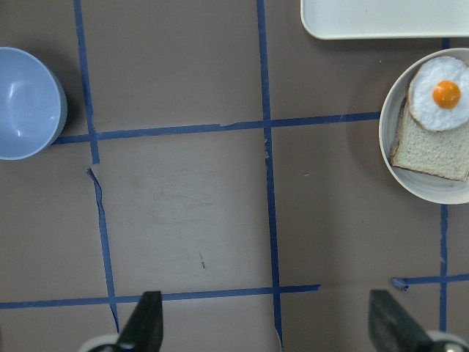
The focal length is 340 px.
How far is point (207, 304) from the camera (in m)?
0.50
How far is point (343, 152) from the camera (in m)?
0.47
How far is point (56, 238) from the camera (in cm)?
48.6
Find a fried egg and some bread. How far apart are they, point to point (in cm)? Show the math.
Fried egg: pixel (438, 88), depth ≈ 42.2 cm
Bread: pixel (422, 150), depth ≈ 44.0 cm
Offset in the image plane ≈ 7.7 cm
Depth offset = 44.0 − 42.2 = 1.8 cm
Total distance = √(offset in the image plane² + depth offset²) = √(7.7² + 1.8²) = 7.9 cm
